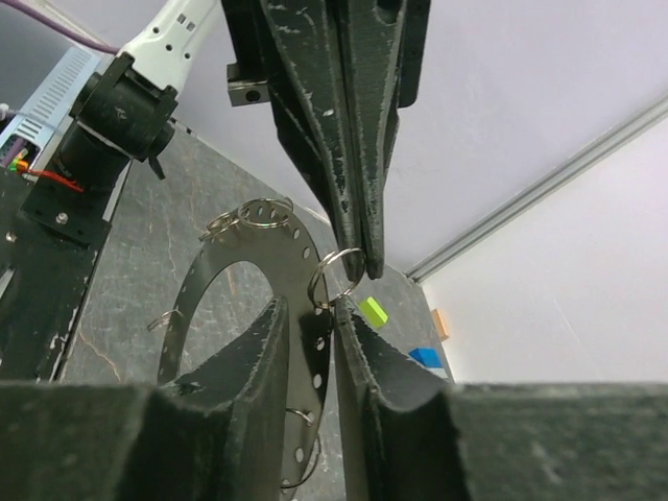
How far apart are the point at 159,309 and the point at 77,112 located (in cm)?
20.8

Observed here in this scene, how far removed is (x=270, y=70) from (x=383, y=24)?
4.9cm

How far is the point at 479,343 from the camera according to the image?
945 mm

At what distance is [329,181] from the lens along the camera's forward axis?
138 millimetres

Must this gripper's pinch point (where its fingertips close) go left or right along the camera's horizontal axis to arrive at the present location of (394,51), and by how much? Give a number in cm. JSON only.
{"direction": "right", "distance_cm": 2.5}

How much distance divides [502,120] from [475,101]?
7.6 centimetres

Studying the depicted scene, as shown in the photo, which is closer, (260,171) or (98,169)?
(98,169)

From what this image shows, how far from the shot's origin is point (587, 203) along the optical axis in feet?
3.00

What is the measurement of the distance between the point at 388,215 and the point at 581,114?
1.382 feet

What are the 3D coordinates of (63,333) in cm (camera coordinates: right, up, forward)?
(-23.3, -7.1, 37.7)

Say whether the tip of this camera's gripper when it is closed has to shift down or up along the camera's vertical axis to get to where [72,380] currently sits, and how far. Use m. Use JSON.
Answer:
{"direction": "down", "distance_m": 0.090}

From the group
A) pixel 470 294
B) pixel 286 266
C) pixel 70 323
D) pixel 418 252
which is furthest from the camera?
pixel 418 252

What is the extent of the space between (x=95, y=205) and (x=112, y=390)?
1.668 feet

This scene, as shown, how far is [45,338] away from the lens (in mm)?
363

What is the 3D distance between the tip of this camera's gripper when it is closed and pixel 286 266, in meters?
0.02

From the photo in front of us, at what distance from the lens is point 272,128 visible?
32.29 inches

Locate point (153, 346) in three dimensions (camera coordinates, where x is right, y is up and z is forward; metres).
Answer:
(-0.179, -0.095, 0.439)

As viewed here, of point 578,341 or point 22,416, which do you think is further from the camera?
point 578,341

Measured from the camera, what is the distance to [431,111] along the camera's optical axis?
0.84 m

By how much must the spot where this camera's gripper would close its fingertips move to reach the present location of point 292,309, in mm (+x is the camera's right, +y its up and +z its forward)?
(-6, -2, 1)

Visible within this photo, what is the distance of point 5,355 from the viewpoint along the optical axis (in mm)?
333

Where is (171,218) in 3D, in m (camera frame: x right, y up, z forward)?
(-0.208, 0.041, 0.568)

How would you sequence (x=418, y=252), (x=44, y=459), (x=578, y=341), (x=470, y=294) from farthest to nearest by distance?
(x=418, y=252) > (x=470, y=294) > (x=578, y=341) > (x=44, y=459)

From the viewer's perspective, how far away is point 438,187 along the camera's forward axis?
969mm

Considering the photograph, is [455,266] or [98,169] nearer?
[98,169]

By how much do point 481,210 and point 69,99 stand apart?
0.82 metres

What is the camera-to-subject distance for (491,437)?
0.03 metres
